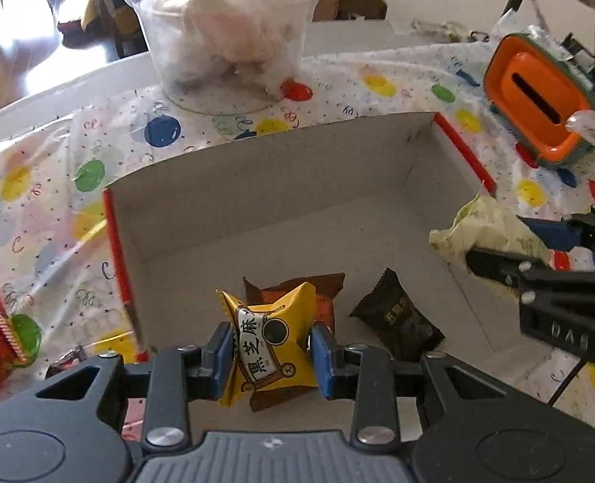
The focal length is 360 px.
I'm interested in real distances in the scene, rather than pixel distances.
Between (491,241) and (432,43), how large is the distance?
0.56m

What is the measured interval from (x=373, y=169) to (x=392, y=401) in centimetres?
27.8

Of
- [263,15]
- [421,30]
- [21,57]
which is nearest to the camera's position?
[263,15]

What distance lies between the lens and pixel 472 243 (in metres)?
0.20

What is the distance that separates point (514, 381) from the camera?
0.28 meters

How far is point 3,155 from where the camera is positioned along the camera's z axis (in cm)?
33.1

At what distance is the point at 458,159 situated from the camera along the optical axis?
0.28m

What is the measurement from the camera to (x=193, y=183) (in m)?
0.25

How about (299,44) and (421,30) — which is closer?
(299,44)

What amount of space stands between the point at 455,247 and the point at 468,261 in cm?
1.1

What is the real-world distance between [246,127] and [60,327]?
0.29 m

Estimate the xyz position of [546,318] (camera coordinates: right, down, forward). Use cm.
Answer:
(10.8, 3.2, 12.4)

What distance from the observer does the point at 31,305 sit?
26.0 cm

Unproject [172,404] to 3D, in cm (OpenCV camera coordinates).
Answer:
(-2.7, 3.6, 7.0)

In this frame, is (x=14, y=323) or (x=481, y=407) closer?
(x=481, y=407)

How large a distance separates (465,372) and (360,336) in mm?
202

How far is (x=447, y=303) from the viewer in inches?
12.36

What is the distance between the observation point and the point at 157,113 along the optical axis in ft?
1.29

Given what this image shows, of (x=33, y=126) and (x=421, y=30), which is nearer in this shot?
(x=33, y=126)

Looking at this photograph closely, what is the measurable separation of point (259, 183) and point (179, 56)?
21.0cm

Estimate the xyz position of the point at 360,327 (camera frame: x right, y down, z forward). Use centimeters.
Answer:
(5.2, 7.0, 28.6)

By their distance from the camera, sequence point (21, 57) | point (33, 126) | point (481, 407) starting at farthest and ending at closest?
point (21, 57) → point (33, 126) → point (481, 407)

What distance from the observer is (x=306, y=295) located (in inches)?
6.19
